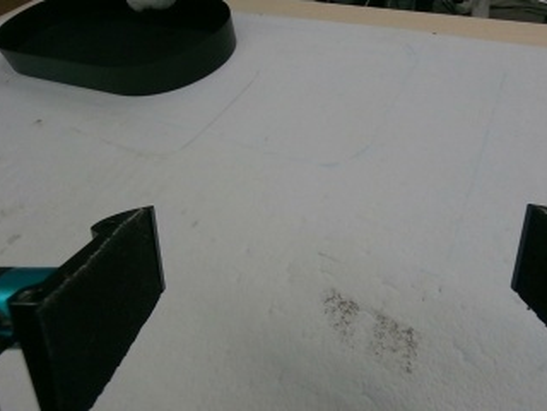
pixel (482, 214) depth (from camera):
0.21 meters
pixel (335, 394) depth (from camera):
0.16 meters
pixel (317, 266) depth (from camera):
0.21 meters
